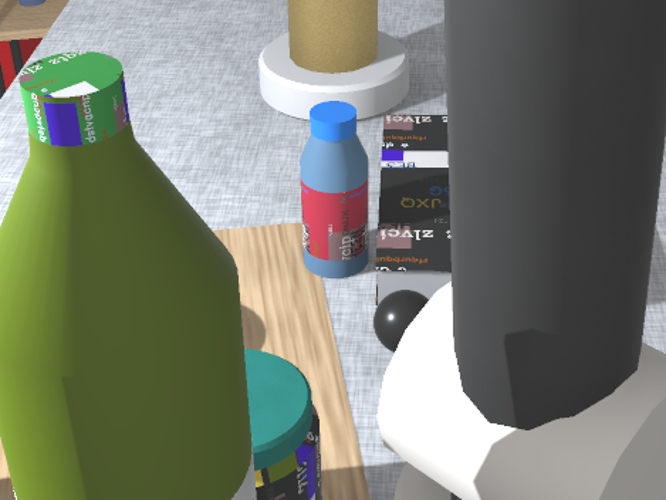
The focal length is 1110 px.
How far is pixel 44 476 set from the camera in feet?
1.20

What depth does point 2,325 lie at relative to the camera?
34.0 cm

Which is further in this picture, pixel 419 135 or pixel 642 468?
pixel 419 135

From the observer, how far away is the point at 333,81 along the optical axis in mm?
922

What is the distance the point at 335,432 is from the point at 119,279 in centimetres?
32.8

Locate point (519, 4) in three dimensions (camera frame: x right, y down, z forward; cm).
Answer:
(5.8, -7.6, 34.5)

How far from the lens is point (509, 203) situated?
1.298 feet

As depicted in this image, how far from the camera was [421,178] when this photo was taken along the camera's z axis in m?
0.80

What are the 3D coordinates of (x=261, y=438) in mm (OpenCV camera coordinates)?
(-32, 84, 501)

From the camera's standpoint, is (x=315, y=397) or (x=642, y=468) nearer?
(x=642, y=468)

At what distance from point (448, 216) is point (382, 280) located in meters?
0.07

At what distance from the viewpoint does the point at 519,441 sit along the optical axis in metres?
0.47

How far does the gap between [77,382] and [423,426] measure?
20.5 cm

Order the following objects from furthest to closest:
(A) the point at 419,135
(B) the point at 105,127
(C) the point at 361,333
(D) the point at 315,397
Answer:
(A) the point at 419,135 → (C) the point at 361,333 → (D) the point at 315,397 → (B) the point at 105,127

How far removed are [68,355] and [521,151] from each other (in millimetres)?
164

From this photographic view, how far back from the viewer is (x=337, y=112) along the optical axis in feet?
2.32

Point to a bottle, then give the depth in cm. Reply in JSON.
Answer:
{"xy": [112, 338], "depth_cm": 33.2}

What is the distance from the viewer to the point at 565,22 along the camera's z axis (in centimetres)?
34.4
